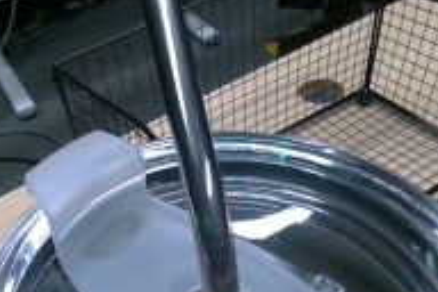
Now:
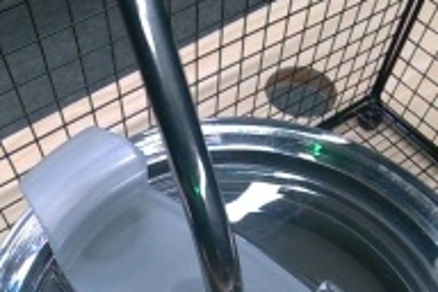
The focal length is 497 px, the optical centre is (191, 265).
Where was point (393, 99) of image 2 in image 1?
[381, 88]
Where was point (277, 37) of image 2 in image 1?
[306, 64]
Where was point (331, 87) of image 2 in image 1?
[342, 86]
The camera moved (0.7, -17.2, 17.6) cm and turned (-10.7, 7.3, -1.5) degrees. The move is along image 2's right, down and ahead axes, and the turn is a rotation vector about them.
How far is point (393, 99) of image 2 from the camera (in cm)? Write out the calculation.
Same point in image 1: (381, 88)
Lens distortion: small
With the camera's turn undone = (381, 88) rotated by (10.7, -7.3, 1.5) degrees = (330, -10)
Shift in y = -10 - 99 = -109 px
Pixels from centre = -10 - 265 = -275 px
Depth = (focal length * move down - pixels from centre * move ahead) / shift = (497 * (-17.2) - (-275) * 17.6) / (-109) = (-8548.4 - (-4840)) / (-109) = -3708.4 / (-109) = 34.0 cm
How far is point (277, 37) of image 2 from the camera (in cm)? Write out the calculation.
Same point in image 1: (306, 64)
Lens distortion: small
With the camera's turn undone = (306, 64) rotated by (10.7, -7.3, 1.5) degrees = (256, -45)
Shift in y = -45 - 37 = -82 px
Pixels from centre = -45 - 265 = -310 px
Depth = (focal length * move down - pixels from centre * move ahead) / shift = (497 * (-17.2) - (-310) * 17.6) / (-82) = (-8548.4 - (-5456)) / (-82) = -3092.4 / (-82) = 37.7 cm
